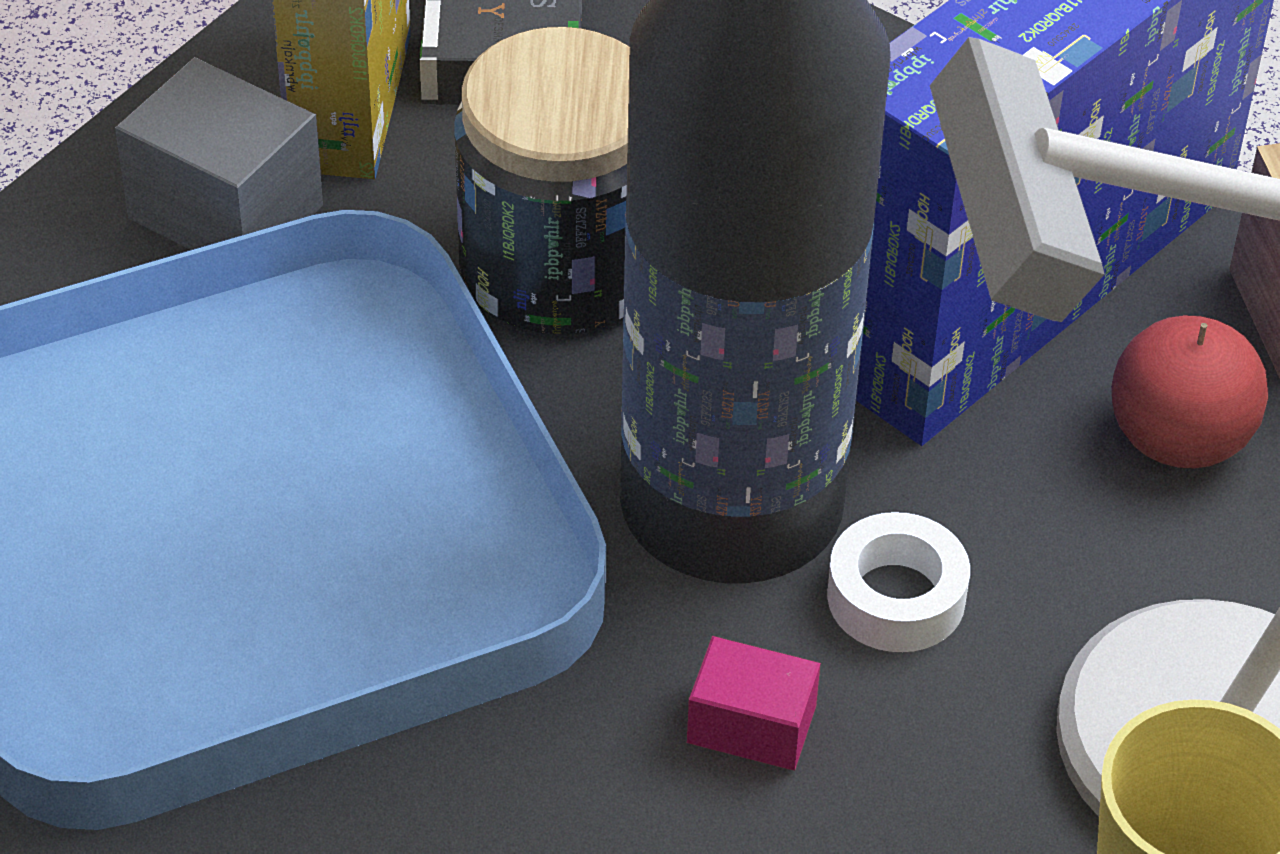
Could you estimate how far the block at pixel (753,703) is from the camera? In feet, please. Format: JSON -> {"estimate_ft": 3.7}
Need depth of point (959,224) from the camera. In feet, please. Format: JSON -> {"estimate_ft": 3.8}
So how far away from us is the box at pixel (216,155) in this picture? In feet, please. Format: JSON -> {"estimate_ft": 4.2}
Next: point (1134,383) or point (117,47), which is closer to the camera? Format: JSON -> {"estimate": "point (1134,383)"}
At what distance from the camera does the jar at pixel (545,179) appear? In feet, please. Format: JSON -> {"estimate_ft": 4.0}
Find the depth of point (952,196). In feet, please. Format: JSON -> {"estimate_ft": 3.8}
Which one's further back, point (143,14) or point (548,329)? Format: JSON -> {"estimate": "point (143,14)"}
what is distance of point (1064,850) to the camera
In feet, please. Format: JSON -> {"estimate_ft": 3.7}
